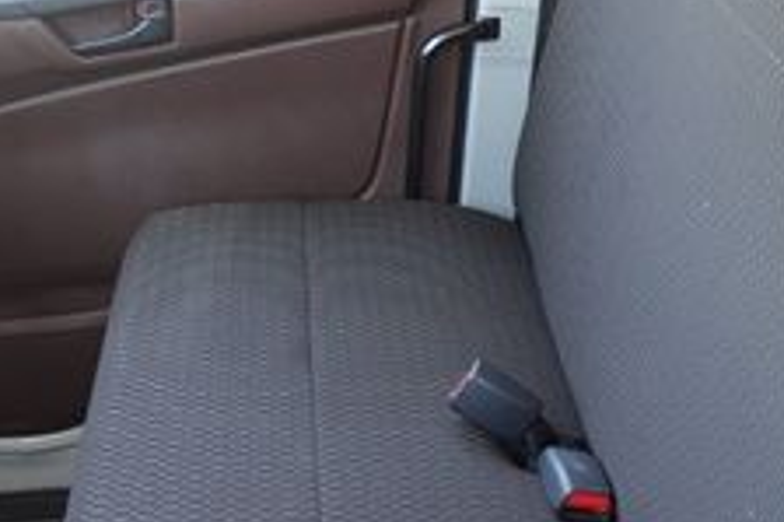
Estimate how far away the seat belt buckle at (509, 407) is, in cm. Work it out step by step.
Opposite edges: (460, 376), (547, 448)
Actual size ≈ 10.5 cm
Size in pixels = √((547 − 460)² + (448 − 376)²) = 113 px
Focal length ≈ 1240 px
Depth = focal length × actual size / size in pixels = 1240 × 10.5 / 113 = 115.2 cm
